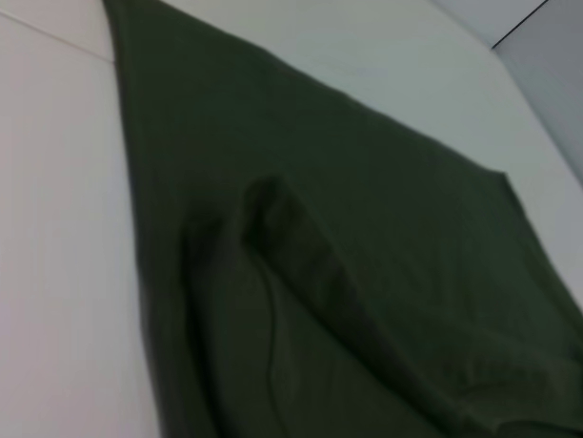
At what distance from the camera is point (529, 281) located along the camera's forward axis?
23.00 inches

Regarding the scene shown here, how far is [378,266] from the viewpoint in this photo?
0.411m

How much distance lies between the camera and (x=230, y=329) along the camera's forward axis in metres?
0.279

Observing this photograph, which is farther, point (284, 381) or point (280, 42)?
point (280, 42)

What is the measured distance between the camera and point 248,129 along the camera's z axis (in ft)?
1.324

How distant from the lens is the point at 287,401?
0.275 m

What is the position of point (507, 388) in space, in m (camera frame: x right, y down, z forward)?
(0.157, 0.124, 0.425)

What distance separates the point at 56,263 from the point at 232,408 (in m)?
0.096

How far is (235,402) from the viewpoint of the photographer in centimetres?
25.4

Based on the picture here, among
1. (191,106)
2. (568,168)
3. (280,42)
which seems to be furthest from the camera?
(568,168)

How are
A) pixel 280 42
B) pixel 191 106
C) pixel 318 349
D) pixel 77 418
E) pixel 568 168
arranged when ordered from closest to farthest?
pixel 77 418
pixel 318 349
pixel 191 106
pixel 280 42
pixel 568 168

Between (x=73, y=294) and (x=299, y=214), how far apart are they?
17.0 centimetres

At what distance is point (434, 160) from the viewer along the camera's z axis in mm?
611

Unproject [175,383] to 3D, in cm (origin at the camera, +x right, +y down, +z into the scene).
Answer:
(-4.9, 6.9, 24.4)

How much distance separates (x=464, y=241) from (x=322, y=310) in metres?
0.247

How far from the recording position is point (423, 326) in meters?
0.401

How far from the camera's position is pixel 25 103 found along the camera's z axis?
0.921 feet

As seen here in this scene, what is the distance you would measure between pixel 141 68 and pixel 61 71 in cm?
5.9

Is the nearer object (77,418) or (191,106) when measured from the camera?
(77,418)

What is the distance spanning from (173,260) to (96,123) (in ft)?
0.283

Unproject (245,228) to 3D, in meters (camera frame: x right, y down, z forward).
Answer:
(-0.027, 0.006, 0.334)

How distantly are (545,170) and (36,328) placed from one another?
0.862m

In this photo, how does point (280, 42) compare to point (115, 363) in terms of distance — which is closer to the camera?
point (115, 363)
